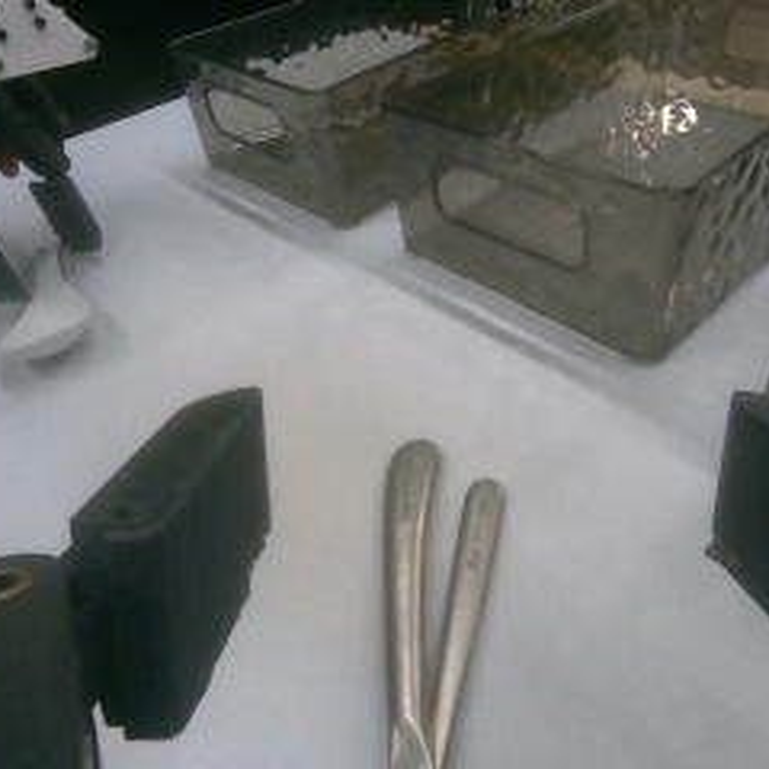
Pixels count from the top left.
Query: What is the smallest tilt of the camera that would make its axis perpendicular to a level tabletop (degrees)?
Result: 48 deg.
